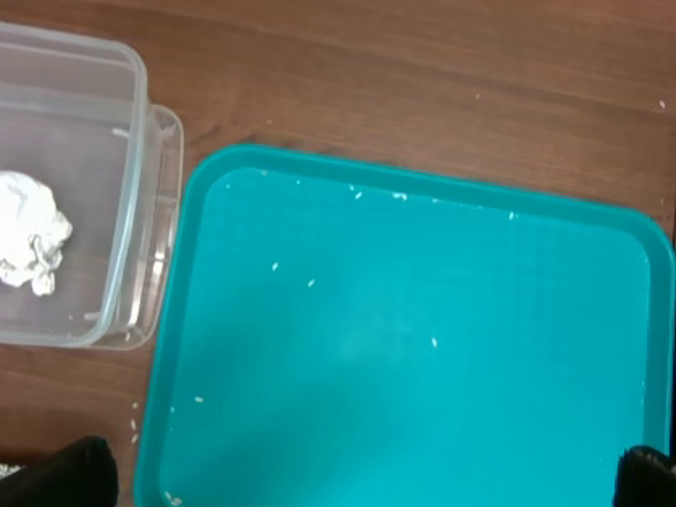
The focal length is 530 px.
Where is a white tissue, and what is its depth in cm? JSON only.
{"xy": [20, 223], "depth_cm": 35.0}
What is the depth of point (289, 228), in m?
0.42
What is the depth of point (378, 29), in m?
0.45
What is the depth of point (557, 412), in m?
0.43
